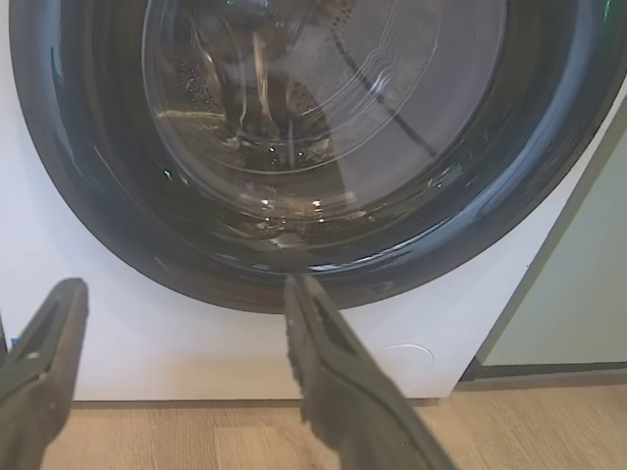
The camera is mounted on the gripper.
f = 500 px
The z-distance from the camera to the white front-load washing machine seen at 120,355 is 570 millimetres.
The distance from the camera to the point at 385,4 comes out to 436 millimetres.
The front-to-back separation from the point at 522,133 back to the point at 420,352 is 209 millimetres.
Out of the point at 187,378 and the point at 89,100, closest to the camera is the point at 89,100.
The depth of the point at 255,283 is 501 millimetres.
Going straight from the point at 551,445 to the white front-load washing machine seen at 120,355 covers 620 millimetres.
